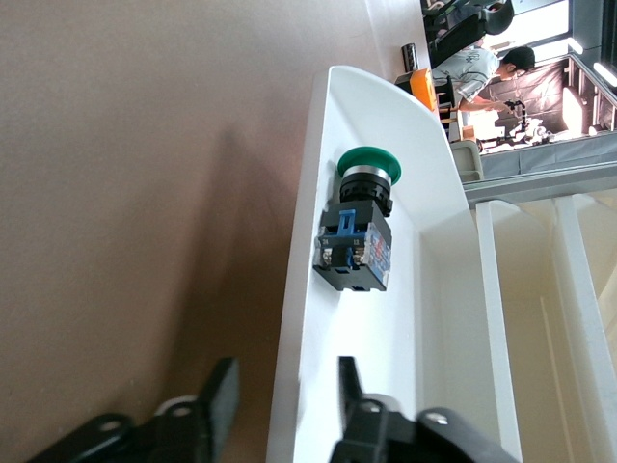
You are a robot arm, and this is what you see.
[request] Which would the camera see as farther away: the button at 360,231 or the surface at 314,88?
[reply] the surface at 314,88
[request] The surface at 442,338 from the button at 360,231, distance? In cm, please.
[reply] 20.6 cm
[request] What's the spatial distance between the surface at 173,284 and the surface at 381,90? In cm, please.
[reply] 17.7 cm
[request] What depth does the camera see the surface at 381,90 at? In cm, please.
[reply] 24.4 cm
[request] distance from camera to the surface at 230,260? In cm, please.
[reply] 25.2 cm
[request] How much extra distance from the camera does the surface at 489,255 have compared with the surface at 173,284? In cm, please.
[reply] 12.1 cm
[request] Would you say the surface at 58,28 is behind the surface at 442,338, depth-wise, from the camera's view? Write 1 for yes and 0 for no.
[reply] 0
[request] What's the length of the vector from the surface at 489,255 to the surface at 314,88? In cm, please.
[reply] 21.6 cm
